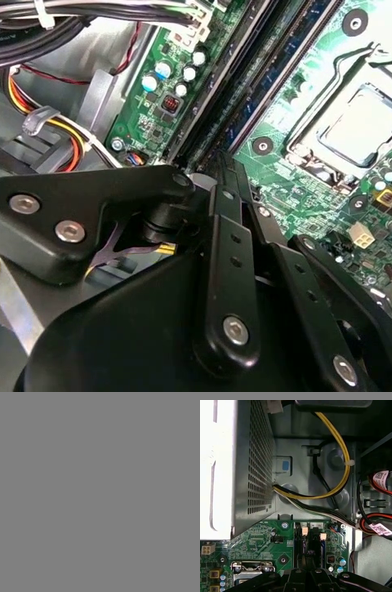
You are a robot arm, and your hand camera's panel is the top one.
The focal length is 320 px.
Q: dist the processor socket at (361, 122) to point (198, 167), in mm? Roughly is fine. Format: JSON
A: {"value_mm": 94}
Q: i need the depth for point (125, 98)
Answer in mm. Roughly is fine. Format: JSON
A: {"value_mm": 186}
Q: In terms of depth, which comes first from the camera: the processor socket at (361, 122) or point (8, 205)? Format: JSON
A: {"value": "point (8, 205)"}
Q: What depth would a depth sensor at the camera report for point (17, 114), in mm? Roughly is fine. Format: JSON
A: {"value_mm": 174}
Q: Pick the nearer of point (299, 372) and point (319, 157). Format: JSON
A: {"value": "point (299, 372)"}
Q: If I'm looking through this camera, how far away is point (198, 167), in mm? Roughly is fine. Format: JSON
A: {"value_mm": 195}
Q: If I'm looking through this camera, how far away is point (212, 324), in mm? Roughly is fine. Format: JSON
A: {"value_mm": 63}
